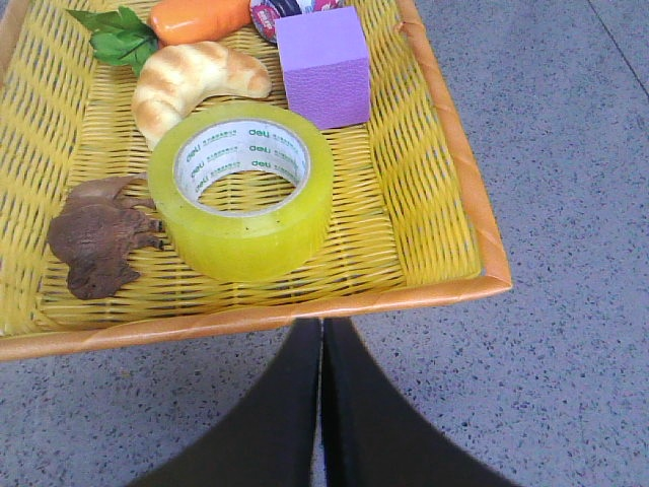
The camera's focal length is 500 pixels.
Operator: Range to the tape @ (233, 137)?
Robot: around 331 millimetres
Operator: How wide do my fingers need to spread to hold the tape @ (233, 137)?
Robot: around 104 millimetres
